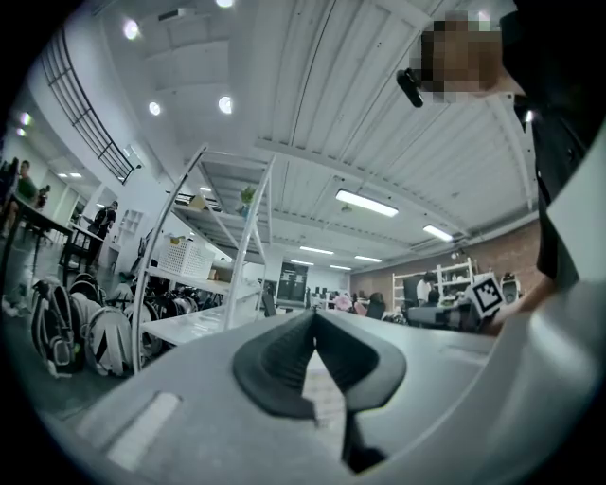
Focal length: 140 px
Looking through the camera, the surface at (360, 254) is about 5.26 m away.
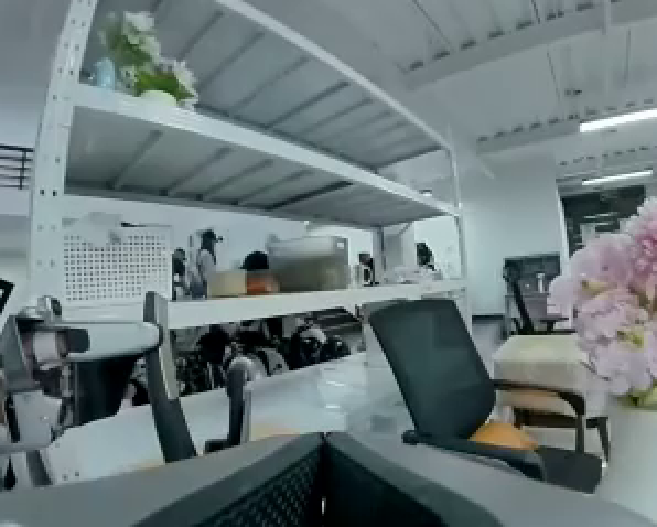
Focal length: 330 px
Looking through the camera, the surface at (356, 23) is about 2.12 m away.
